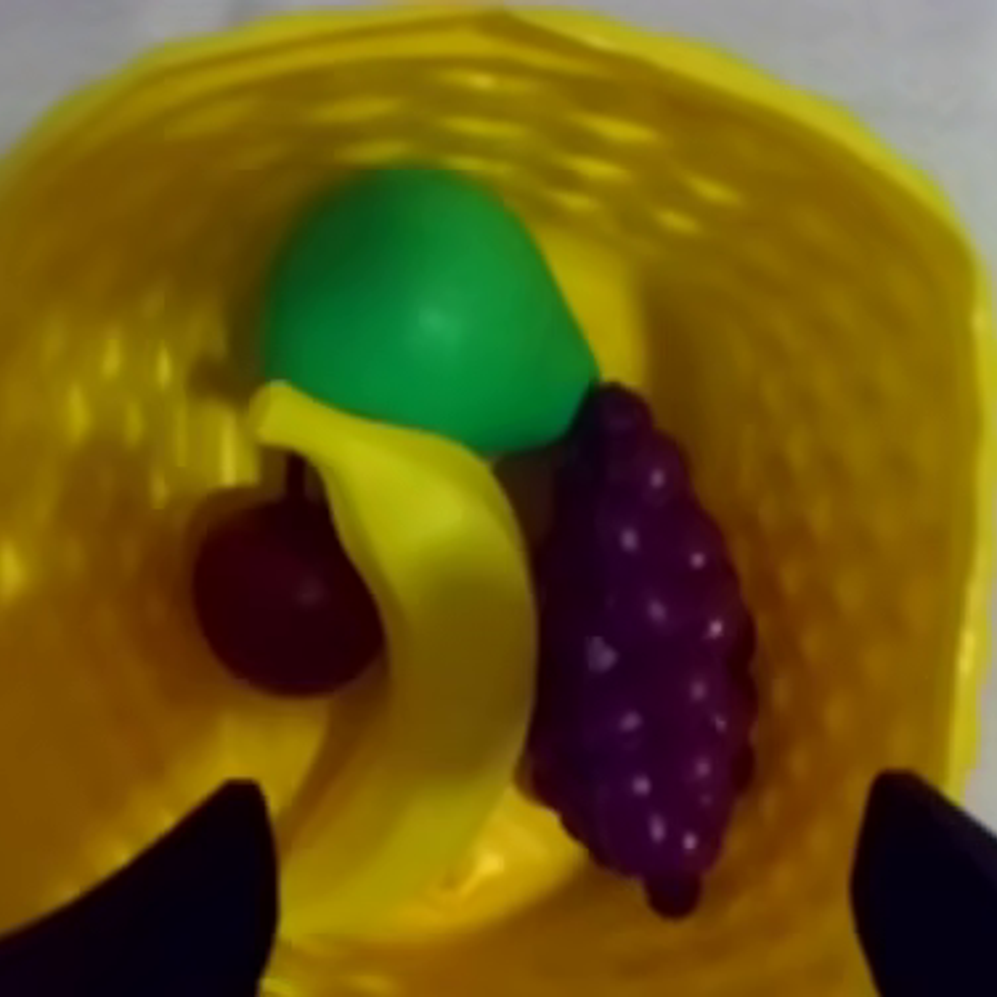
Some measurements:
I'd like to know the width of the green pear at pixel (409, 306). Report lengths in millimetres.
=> 77 millimetres
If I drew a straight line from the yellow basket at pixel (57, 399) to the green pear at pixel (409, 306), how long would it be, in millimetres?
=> 78 millimetres
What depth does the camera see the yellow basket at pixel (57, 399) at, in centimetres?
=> 19.7 centimetres
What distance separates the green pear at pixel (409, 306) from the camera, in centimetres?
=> 21.1 centimetres
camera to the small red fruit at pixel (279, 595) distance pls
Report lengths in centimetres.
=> 23.4 centimetres
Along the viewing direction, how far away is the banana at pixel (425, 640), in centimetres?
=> 22.8 centimetres
